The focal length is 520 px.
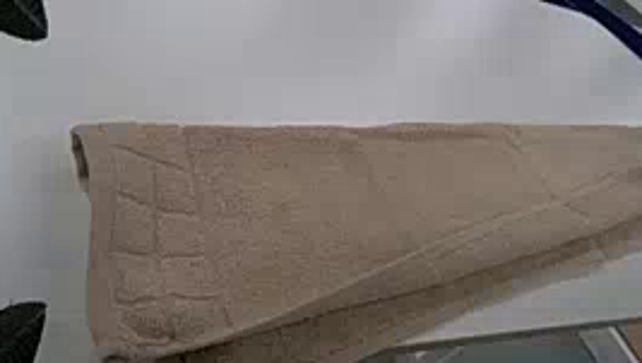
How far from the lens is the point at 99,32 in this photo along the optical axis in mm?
378

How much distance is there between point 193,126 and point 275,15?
0.226 meters

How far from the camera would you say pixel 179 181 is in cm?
30.3

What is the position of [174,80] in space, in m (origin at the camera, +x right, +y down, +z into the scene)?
(-0.111, -0.076, 0.380)

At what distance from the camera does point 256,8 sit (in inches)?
20.13

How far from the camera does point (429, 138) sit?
18.68 inches

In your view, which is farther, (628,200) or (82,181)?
(628,200)

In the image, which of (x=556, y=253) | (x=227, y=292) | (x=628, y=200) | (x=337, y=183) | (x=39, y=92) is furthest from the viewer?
(x=628, y=200)

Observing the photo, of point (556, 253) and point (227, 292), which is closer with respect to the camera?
point (227, 292)

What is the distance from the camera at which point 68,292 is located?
9.37 inches

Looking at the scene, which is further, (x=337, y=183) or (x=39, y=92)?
(x=337, y=183)

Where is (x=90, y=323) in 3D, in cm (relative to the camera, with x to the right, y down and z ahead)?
(-10.4, 6.4, 22.4)

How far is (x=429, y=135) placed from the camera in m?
0.475

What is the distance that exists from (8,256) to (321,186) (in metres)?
0.202

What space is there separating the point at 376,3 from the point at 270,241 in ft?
1.453

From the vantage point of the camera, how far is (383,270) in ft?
1.085

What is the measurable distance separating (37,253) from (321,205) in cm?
17.9

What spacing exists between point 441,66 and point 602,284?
28.1 centimetres

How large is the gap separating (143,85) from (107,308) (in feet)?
0.607

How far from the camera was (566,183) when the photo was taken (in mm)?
525

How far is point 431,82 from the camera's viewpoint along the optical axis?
1.870 feet

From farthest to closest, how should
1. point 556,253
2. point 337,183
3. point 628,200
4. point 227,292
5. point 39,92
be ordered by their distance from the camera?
point 628,200 → point 556,253 → point 337,183 → point 39,92 → point 227,292

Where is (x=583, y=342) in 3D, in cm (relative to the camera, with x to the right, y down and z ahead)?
(78.1, 48.6, 168.7)
